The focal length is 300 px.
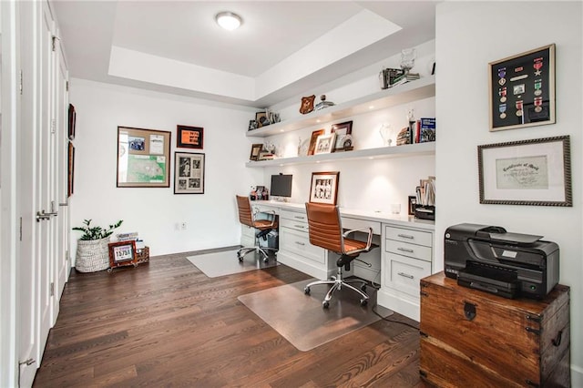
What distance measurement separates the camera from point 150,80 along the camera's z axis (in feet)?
13.4

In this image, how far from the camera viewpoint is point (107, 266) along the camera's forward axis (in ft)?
12.7

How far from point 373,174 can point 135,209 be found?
3438 mm

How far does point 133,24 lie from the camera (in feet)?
10.6

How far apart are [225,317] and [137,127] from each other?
3.23 metres

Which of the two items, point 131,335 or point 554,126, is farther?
point 131,335

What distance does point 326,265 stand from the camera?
347 cm

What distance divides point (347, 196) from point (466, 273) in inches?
88.3

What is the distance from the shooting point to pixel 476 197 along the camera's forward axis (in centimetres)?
208

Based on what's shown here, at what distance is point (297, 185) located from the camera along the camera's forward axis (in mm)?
4723

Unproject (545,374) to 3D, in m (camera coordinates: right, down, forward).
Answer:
(1.20, 0.86, 1.41)

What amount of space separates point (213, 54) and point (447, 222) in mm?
3525

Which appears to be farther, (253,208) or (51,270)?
(253,208)

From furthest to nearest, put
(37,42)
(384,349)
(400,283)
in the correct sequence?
(400,283)
(384,349)
(37,42)

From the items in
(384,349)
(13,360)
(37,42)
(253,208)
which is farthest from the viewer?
(253,208)

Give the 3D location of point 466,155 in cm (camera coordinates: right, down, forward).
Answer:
(126, -28, 213)

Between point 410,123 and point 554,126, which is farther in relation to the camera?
point 410,123

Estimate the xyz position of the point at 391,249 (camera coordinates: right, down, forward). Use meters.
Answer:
(0.93, 0.51, 2.77)

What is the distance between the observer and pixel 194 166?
192 inches

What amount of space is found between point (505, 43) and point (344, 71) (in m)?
1.96

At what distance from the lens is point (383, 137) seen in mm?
3336

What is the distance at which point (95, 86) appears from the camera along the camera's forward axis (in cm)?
407

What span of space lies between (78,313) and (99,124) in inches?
105
